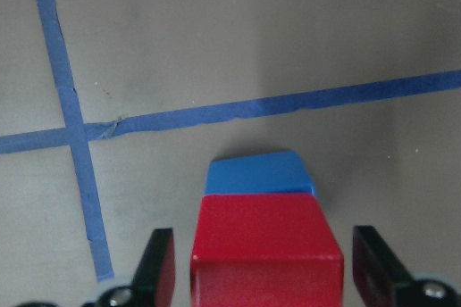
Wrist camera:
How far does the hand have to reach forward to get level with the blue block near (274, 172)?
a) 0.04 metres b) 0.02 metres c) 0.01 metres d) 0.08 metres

a)

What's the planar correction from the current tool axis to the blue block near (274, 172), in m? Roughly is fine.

right 0.01 metres and up 0.02 metres

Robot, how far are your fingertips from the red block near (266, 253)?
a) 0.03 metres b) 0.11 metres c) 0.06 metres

a)

